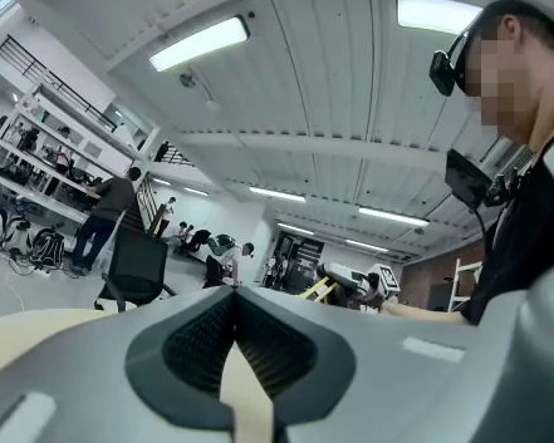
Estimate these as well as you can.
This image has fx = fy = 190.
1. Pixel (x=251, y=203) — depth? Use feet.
About 16.3 feet.
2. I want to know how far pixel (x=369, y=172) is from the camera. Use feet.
About 9.1 feet.
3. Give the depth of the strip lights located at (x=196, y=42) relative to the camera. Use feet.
About 3.3 feet.
